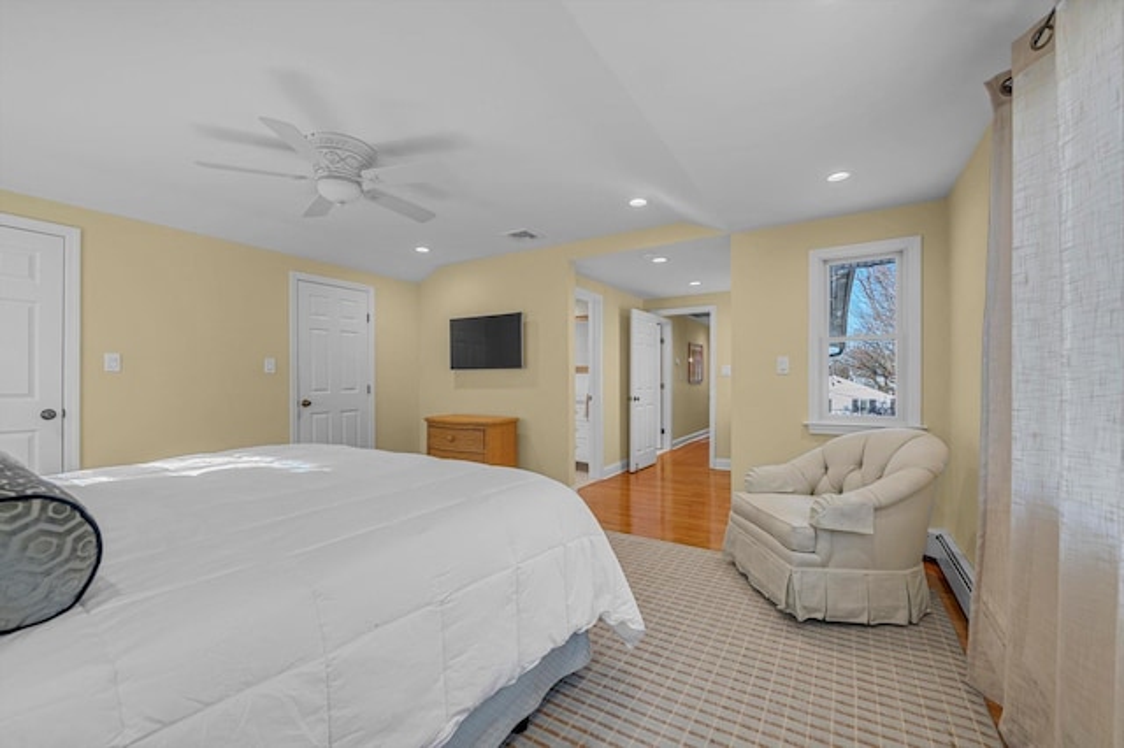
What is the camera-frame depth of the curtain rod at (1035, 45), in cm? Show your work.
Opposite edges: (1061, 0), (1000, 94)
Physical size across the view ≈ 32.6 cm
Size in pixels = √((1061 − 1000)² + (94 − 0)²) = 112 px
Focal length ≈ 480 px
Depth = focal length × physical size / size in pixels = 480 × 32.6 / 112 = 139.7 cm
